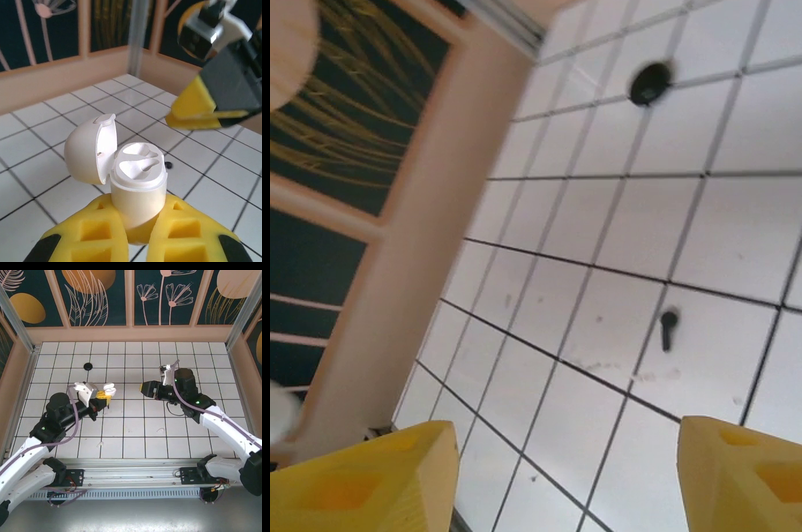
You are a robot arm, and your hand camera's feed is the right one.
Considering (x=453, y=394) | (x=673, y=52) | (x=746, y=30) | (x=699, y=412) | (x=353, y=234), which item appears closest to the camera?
(x=699, y=412)

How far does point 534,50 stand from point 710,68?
1.538ft

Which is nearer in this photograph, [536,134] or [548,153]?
[548,153]

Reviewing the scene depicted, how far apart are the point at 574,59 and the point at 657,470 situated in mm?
547

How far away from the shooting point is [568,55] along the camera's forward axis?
66.5 centimetres

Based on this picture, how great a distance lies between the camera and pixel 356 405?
73.0 centimetres

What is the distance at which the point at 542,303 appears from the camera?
507 millimetres

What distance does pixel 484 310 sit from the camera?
0.598m

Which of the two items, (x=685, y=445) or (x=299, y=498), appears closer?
(x=299, y=498)

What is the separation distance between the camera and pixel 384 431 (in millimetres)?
750

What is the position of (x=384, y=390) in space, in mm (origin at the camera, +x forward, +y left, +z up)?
(750, 246, -203)

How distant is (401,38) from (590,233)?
466 millimetres

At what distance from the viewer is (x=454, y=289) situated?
68.3 cm

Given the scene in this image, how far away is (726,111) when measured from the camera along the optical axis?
0.398 m

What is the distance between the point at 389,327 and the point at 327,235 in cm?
17.0

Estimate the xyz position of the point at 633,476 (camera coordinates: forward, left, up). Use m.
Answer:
(0.342, -0.075, -0.162)

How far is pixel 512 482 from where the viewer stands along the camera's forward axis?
1.460ft

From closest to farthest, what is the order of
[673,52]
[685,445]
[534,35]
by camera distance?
1. [685,445]
2. [673,52]
3. [534,35]

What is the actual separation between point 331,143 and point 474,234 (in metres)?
0.244

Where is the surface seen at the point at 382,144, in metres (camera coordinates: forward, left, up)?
(0.712, 0.235, 0.186)

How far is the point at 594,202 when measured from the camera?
0.497 metres

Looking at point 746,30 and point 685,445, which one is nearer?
point 685,445

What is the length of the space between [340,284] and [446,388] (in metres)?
0.241
